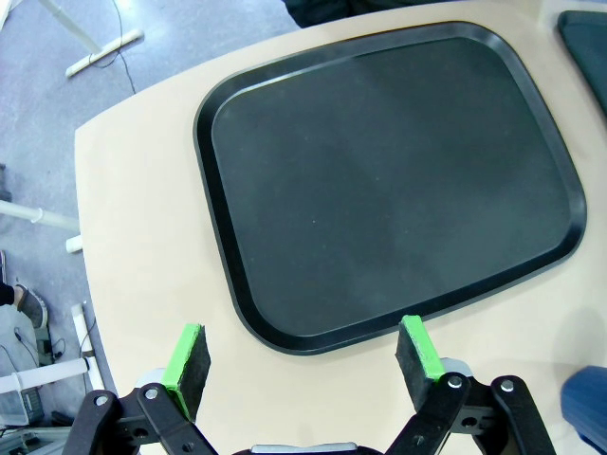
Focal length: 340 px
Next: the spot at pixel [358, 282] or the spot at pixel [464, 416], which is closer to the camera? Reply in plain English.
Going with the spot at pixel [464, 416].
What distance is the spot at pixel [554, 159] from the camera at? Round it. Reply in plain English.
Depth: 11 inches.
The spot at pixel [152, 255] is how far from the spot at pixel [395, 191]? Round it. Reply in plain English.
They're about 9 inches apart.
